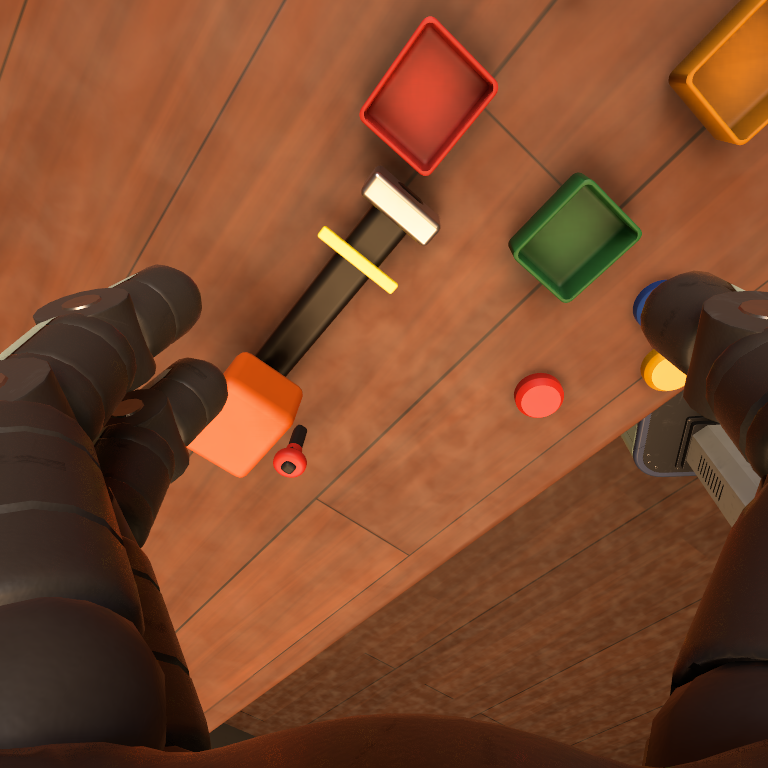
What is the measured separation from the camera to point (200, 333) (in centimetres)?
45.2

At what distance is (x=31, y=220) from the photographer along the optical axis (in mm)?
408

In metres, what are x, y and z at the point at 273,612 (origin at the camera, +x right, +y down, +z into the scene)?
(-0.139, 0.287, 0.654)

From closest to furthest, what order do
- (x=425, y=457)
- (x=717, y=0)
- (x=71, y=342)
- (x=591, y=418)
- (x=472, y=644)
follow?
1. (x=71, y=342)
2. (x=717, y=0)
3. (x=591, y=418)
4. (x=425, y=457)
5. (x=472, y=644)

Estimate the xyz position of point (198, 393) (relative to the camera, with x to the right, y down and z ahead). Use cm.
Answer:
(-5.5, 0.3, 15.4)

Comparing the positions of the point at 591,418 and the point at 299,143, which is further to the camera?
the point at 591,418

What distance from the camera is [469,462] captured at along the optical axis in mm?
511

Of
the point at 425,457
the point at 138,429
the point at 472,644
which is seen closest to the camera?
the point at 138,429

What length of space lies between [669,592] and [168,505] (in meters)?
1.815

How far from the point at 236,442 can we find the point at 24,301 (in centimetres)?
23.7

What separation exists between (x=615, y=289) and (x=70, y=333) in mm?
397

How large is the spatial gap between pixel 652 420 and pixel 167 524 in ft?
3.211

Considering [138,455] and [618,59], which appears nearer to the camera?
[138,455]

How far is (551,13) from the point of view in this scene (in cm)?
32.2

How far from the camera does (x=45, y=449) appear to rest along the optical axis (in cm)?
7.3

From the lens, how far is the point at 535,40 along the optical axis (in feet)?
1.081

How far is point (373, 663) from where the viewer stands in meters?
2.104

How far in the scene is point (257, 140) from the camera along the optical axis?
36.9 cm

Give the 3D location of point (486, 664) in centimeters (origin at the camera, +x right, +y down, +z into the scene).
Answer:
(40.7, 111.3, 206.4)

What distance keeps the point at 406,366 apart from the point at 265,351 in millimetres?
122

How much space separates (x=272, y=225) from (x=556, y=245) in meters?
0.217

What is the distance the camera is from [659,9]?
318 mm
